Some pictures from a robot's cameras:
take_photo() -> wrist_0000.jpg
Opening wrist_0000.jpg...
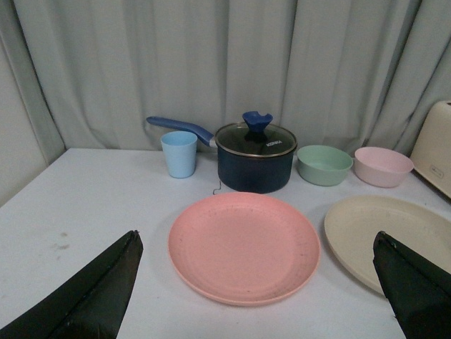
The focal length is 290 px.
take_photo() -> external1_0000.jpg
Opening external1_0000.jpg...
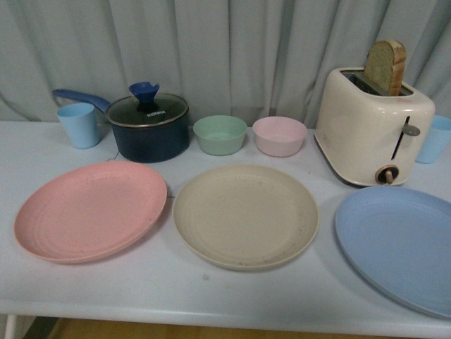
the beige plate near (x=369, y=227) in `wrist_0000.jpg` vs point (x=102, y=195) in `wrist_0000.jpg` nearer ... the beige plate near (x=369, y=227) in `wrist_0000.jpg`
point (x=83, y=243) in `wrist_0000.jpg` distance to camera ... 0.453m
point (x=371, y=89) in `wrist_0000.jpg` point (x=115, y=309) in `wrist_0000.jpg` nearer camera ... point (x=115, y=309) in `wrist_0000.jpg`
